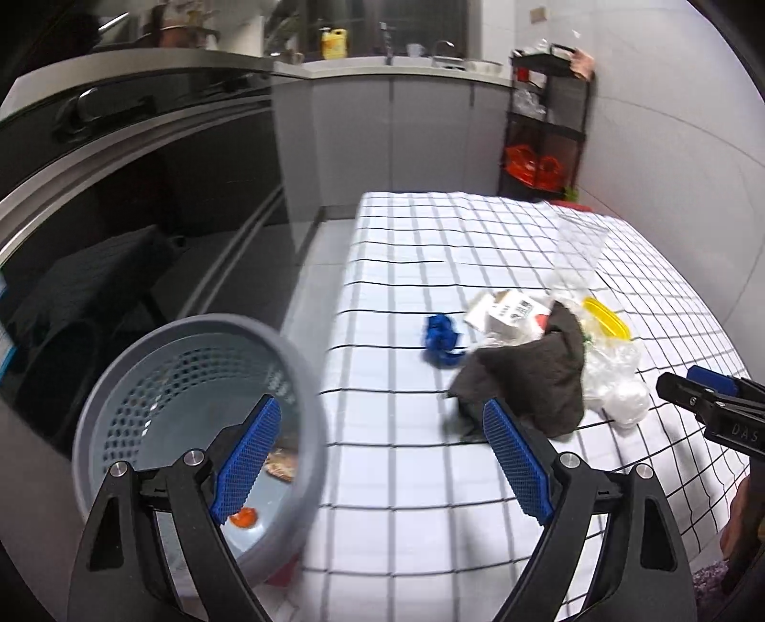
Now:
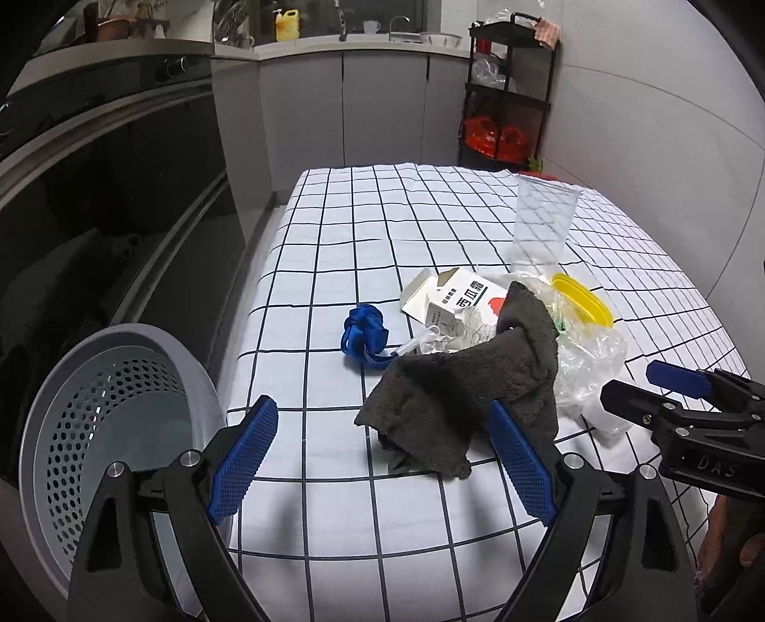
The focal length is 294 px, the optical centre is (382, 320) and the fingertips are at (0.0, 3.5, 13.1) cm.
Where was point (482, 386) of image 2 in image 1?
[534, 372]
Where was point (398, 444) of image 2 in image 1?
[473, 415]
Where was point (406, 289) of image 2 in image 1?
[468, 304]
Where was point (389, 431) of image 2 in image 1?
[466, 405]
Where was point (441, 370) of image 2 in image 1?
[506, 359]
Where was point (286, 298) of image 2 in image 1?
[369, 305]
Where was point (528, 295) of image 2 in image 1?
[565, 310]
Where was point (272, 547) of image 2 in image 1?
[362, 499]
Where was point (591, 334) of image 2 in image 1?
[612, 345]
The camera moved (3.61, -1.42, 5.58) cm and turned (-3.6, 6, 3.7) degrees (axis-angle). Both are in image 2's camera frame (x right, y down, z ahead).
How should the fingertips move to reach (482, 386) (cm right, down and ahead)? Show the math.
Same point in image 1: (534, 372)
Lens distortion: large, but it has little effect on this depth
Without the rotation = (534, 372) rotated by (3.6, -6, -3.7) degrees = (498, 343)
Shift in y = 343 − 386 = -43 px
Pixels from centre = 343 − 320 = 23 px
Depth = (focal length × move down − pixels from centre × move ahead) ÷ shift = (294 × (-1.42) − 23 × 5.58) ÷ (-43) = (-417.48 − 128.34) ÷ (-43) = -545.82 ÷ (-43) = 12.7 cm
Right of the camera ≈ 4.6 cm
Down from the camera ≈ 3.0 cm
From the fingertips = (right, down, depth) − fingertips = (4.6, 3.0, 12.7) − (0.0, 3.5, 13.1) = (4.6, -0.5, -0.4) cm
Between the fingers? maybe
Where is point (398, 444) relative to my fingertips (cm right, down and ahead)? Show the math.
Same point in image 1: (473, 415)
Lens distortion: small
Without the rotation = (473, 415) rotated by (3.6, -6, -3.7) degrees = (444, 388)
Shift in y = 388 − 444 = -56 px
Pixels from centre = 388 − 320 = 68 px
Depth = (focal length × move down − pixels from centre × move ahead) ÷ shift = (294 × (-1.42) − 68 × 5.58) ÷ (-56) = (-417.48 − 379.44) ÷ (-56) = -796.92 ÷ (-56) = 14.2 cm
Right of the camera ≈ 0.8 cm
Down from the camera ≈ 6.4 cm
From the fingertips = (right, down, depth) − fingertips = (0.8, 6.4, 14.2) − (0.0, 3.5, 13.1) = (0.8, 2.9, 1.1) cm
Between the fingers? no
